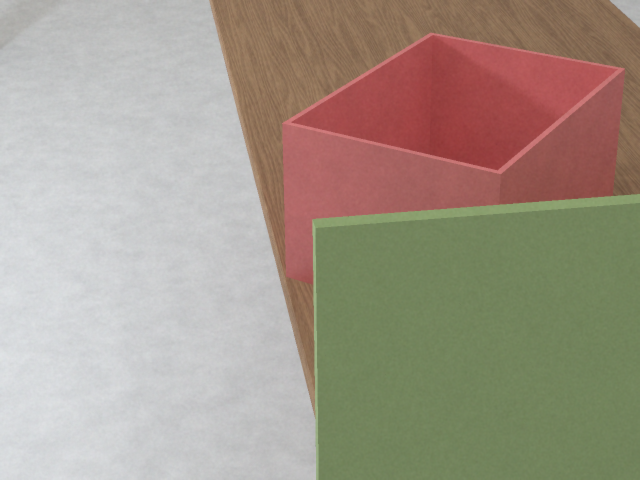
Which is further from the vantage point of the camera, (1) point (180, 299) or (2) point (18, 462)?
(1) point (180, 299)

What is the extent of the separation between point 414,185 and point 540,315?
0.904 feet

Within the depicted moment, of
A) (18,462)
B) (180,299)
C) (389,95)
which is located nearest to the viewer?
(389,95)

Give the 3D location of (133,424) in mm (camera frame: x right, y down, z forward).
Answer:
(-373, 369, 2728)

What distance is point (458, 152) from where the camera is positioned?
206.0 centimetres

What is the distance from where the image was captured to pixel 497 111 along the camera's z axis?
1.995 metres

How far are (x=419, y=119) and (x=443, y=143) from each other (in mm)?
63

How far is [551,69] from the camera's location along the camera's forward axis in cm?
192.1

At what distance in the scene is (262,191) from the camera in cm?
204.5

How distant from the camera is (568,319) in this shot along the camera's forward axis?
144.6 centimetres

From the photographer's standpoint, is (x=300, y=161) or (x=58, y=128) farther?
(x=58, y=128)

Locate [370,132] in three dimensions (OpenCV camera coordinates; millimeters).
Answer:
(71, -150, 1905)

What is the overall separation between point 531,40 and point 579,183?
0.874 metres

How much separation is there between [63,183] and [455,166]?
2.310 metres

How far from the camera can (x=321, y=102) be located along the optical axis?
1.770 m

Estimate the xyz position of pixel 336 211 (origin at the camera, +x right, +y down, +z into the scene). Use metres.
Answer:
(0.021, -0.036, 1.720)

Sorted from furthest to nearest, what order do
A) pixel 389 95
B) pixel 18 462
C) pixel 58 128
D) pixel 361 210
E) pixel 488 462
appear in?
pixel 58 128
pixel 18 462
pixel 389 95
pixel 361 210
pixel 488 462

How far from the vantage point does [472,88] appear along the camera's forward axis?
6.567ft

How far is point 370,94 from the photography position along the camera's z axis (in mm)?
1878

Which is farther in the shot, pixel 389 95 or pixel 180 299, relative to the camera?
pixel 180 299

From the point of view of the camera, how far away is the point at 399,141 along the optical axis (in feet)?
6.529

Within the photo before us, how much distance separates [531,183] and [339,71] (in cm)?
89.3

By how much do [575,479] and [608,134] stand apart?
0.540 meters
